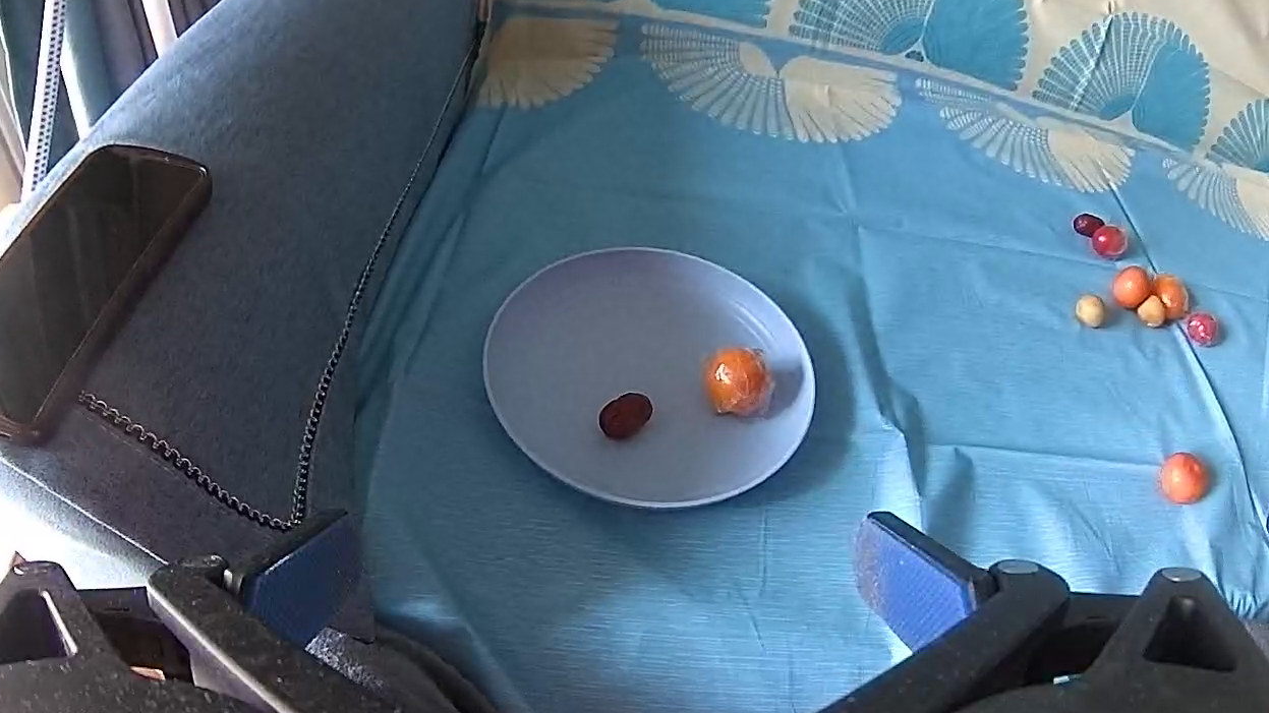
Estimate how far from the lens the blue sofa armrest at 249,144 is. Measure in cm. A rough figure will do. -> Approx. 36 cm
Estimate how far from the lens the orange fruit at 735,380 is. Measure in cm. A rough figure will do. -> Approx. 43 cm
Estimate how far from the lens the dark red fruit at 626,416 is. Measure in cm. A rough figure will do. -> Approx. 42 cm
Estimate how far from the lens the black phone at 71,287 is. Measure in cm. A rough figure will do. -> Approx. 26 cm
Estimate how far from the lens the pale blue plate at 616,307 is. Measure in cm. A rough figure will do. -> Approx. 49 cm
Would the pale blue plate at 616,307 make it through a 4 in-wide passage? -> No
